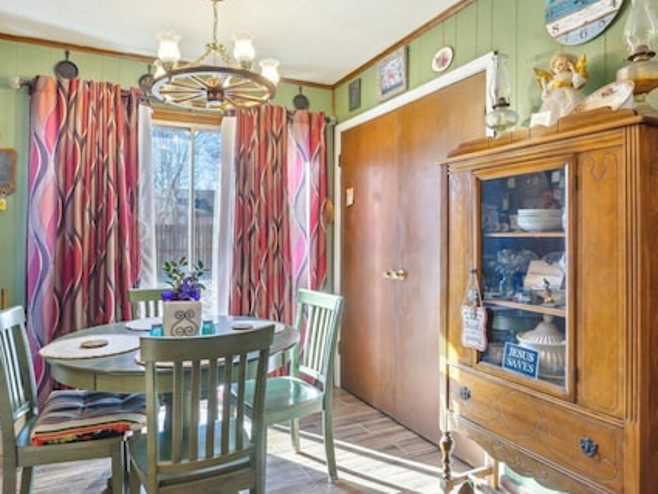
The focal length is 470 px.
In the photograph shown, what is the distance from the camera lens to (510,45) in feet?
7.86

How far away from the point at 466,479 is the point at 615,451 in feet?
2.82

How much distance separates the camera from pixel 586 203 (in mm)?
1518

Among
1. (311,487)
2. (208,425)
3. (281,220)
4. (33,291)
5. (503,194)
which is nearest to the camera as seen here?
(208,425)

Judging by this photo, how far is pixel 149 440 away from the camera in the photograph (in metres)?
1.44

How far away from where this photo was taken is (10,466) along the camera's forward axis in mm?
1632

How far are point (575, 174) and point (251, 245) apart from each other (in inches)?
93.5

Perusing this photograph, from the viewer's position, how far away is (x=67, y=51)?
124 inches

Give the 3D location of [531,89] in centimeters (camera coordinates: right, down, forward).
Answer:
(93, -72, 227)

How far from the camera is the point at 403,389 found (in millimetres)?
3102

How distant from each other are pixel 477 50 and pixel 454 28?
0.26 meters

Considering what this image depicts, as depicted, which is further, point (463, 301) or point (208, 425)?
point (463, 301)

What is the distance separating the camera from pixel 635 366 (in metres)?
1.36

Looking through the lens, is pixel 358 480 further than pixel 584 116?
Yes

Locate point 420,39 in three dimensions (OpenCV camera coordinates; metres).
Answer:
(0.56, -1.27, 3.03)

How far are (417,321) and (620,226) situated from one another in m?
1.70

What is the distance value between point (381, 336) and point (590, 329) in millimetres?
1961

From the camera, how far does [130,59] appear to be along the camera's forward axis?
131 inches

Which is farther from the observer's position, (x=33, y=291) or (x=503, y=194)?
(x=33, y=291)

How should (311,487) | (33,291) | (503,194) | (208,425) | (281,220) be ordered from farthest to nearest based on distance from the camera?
(281,220) → (33,291) → (311,487) → (503,194) → (208,425)

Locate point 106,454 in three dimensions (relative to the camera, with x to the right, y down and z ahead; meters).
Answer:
(-0.85, 0.79, 1.73)

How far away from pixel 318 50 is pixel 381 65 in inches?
17.7

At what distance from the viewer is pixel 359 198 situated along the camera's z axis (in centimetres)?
363
